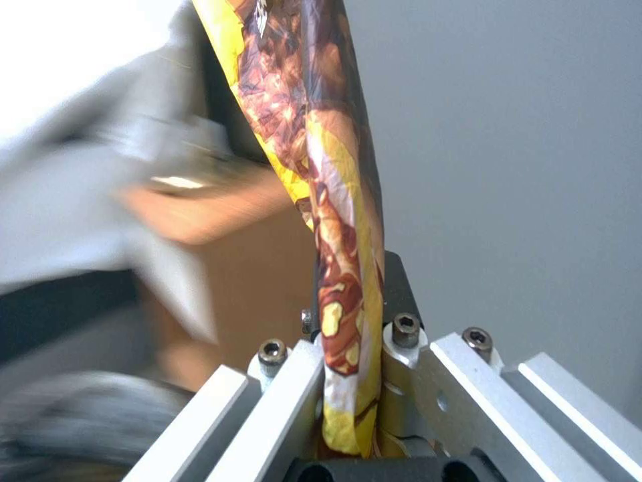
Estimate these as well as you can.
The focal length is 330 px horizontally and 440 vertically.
> what depth is point [265, 211] at
A: 124cm B: 244cm C: 482cm D: 63cm
D
> From this vantage point, how far off is point [291, 220]?
A: 68cm B: 146cm
A
> Verify: point [296, 282] has smaller depth from the camera than point [220, 288].
A: Yes B: No
B
> Is point [101, 324] nearer to the camera than point [1, 324], or the other way round?
A: point [1, 324] B: point [101, 324]
A
